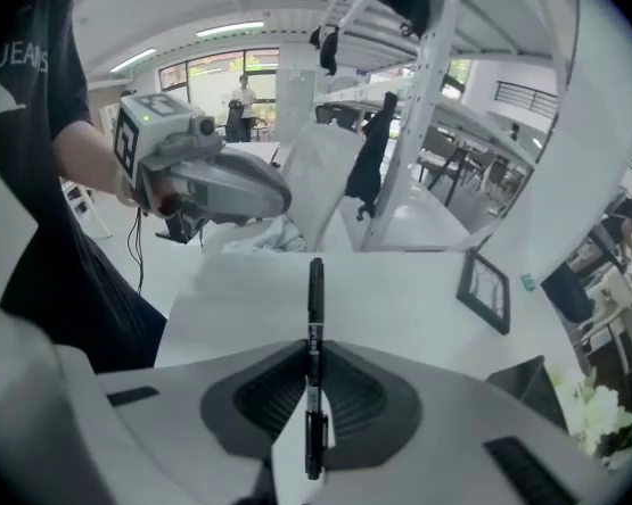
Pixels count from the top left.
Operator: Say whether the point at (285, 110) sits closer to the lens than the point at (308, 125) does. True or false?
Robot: false
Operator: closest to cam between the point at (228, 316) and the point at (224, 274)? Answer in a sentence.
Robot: Of the point at (228, 316) and the point at (224, 274), the camera is closer to the point at (228, 316).
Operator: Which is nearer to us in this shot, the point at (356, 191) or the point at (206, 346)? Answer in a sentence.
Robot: Looking at the point at (356, 191) and the point at (206, 346), the camera sits closer to the point at (206, 346).
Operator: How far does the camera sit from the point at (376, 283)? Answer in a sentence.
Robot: The z-distance from the camera to the point at (376, 283) is 9.0 inches.
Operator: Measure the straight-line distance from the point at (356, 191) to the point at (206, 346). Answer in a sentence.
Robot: In the real scene, the point at (356, 191) and the point at (206, 346) are separated by 15.0 inches, point to point.
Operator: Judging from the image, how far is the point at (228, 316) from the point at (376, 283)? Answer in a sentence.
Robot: Measured in 3D, the distance from the point at (228, 316) to the point at (376, 283) is 7.7 inches.
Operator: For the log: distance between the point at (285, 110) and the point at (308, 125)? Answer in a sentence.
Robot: The vector from the point at (285, 110) to the point at (308, 125) has a length of 158.7 inches.
